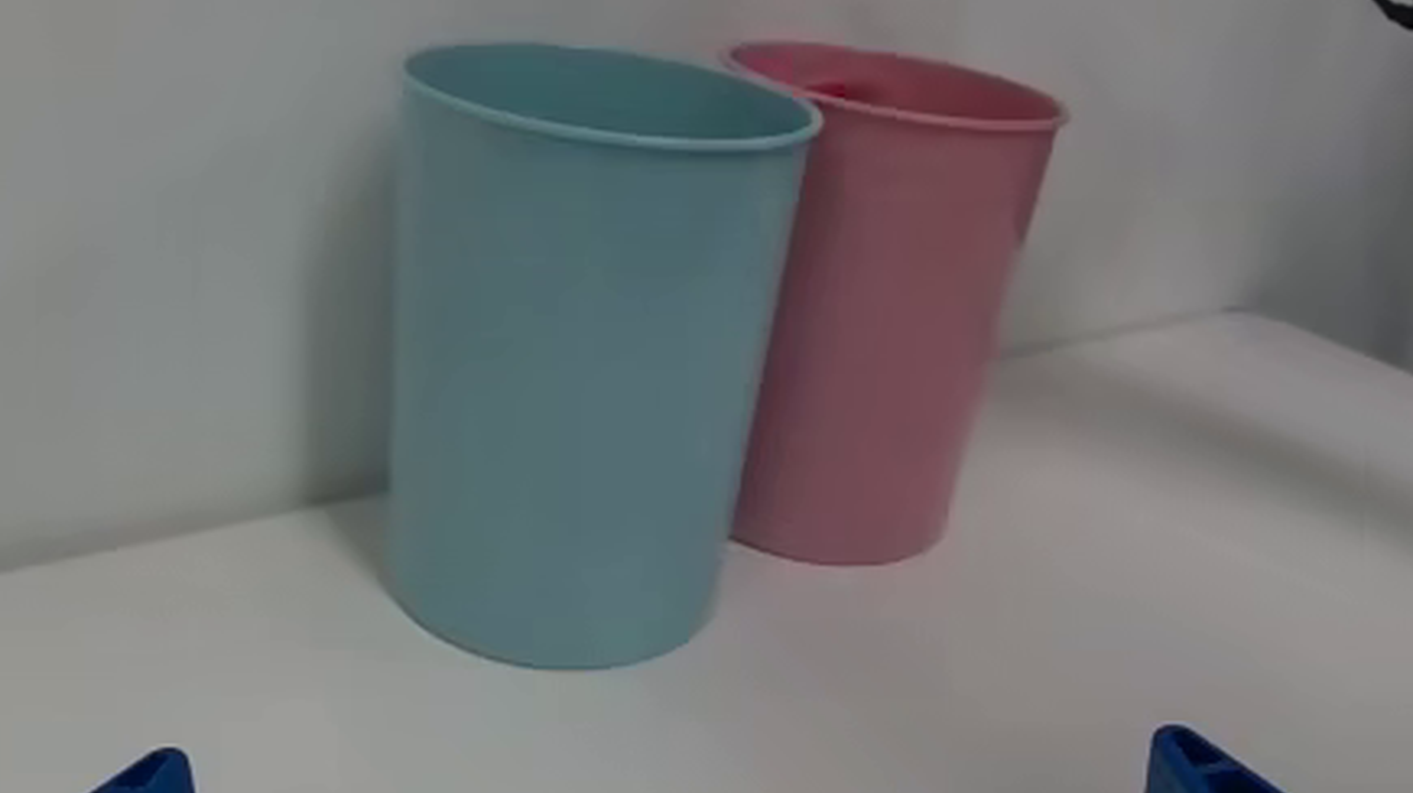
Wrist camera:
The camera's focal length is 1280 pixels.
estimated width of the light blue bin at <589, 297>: 13.6 centimeters
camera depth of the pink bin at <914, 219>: 53.1 centimeters
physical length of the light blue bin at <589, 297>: 26.3 centimeters
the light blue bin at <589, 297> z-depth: 43.5 centimeters
